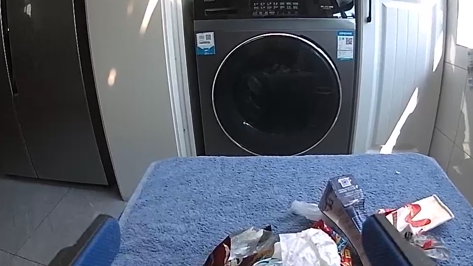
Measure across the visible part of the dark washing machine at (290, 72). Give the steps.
True size ≈ 59.5 cm
Endpoints: (196, 72), (355, 72)
Apparent size = 355 − 196 = 159 px
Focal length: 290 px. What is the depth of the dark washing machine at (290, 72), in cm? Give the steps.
Depth = focal length × true size / apparent size = 290 × 59.5 / 159 = 108.5 cm
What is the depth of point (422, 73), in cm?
100.9
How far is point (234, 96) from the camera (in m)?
1.063
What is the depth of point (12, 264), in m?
0.821
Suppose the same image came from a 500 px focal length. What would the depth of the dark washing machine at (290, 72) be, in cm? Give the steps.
Depth = focal length × true size / apparent size = 500 × 59.5 / 159 = 187.1 cm
